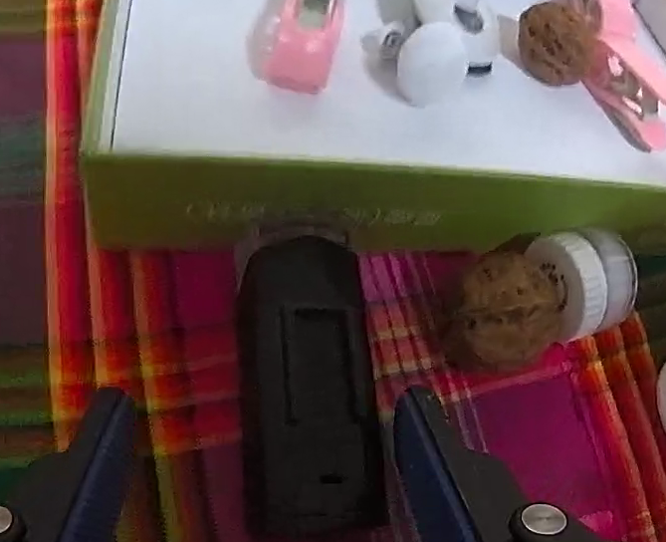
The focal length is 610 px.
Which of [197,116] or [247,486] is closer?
[247,486]

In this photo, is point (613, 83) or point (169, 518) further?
point (613, 83)

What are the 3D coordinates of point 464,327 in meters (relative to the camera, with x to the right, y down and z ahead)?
(0.029, 0.012, 0.133)

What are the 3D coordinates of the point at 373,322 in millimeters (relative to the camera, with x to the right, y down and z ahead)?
(10, 12, 148)

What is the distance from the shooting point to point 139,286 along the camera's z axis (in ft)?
0.453

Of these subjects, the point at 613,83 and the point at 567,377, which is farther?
the point at 613,83

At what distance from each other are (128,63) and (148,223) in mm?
67

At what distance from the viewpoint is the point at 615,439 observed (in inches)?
5.82

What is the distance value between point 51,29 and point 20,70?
0.067ft

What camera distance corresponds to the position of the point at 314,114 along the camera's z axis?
175 millimetres

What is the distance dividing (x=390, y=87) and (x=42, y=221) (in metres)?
0.113

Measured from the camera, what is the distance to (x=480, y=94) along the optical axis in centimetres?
19.8

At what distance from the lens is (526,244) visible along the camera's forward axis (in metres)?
0.153

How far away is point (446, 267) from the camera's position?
0.160 metres

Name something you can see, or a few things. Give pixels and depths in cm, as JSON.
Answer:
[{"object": "black clip", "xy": [312, 394], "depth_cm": 11.7}, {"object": "box", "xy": [365, 220], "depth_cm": 14.1}]

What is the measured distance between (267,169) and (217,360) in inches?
1.75

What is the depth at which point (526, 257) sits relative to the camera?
0.465 feet

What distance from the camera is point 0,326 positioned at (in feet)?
0.410
